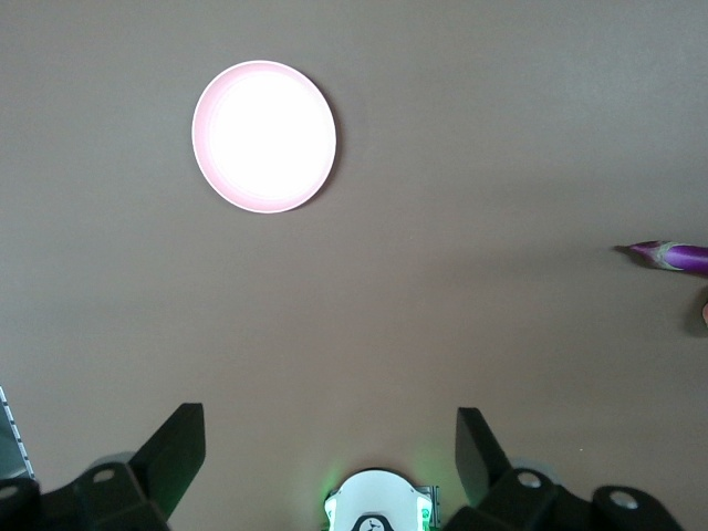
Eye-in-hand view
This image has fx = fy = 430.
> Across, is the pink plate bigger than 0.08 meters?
yes
